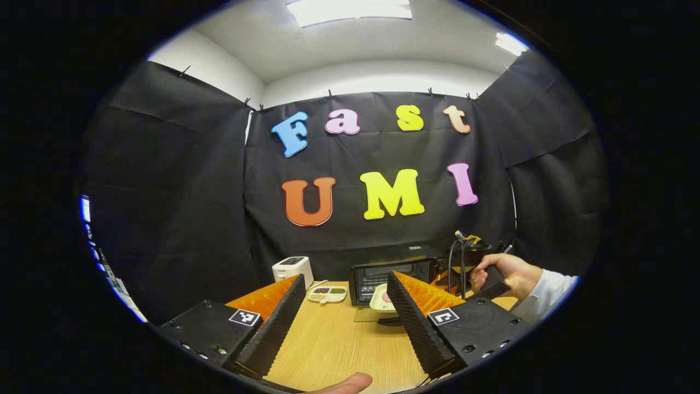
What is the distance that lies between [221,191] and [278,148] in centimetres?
47.6

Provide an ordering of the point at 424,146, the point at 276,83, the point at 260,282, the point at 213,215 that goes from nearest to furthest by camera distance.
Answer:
the point at 213,215
the point at 260,282
the point at 424,146
the point at 276,83

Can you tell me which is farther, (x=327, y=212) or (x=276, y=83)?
(x=276, y=83)

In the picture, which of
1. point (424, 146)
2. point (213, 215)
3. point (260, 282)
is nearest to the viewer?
point (213, 215)

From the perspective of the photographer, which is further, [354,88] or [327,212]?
[354,88]

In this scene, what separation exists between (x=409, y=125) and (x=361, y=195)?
0.639 metres

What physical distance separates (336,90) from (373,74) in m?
0.421

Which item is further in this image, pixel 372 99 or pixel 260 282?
pixel 372 99

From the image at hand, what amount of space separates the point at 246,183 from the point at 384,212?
2.804 feet

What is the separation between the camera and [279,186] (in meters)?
0.983

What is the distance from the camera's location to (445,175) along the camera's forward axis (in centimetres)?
94.4

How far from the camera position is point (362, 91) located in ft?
3.654

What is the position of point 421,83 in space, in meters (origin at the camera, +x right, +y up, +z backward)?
(0.644, 1.168, -1.104)

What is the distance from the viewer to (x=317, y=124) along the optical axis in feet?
3.439

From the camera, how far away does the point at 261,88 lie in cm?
149.7

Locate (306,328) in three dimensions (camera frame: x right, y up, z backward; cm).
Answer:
(-12.4, -43.4, -37.6)

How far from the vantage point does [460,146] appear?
960 mm

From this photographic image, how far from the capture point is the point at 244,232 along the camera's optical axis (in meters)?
0.863

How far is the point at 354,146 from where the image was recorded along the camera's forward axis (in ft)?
3.376

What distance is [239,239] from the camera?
0.818 metres

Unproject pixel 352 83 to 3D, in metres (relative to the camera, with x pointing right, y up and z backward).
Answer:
(0.037, 1.134, -1.186)

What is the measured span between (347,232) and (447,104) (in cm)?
132.6

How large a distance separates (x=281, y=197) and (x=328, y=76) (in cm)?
147.3
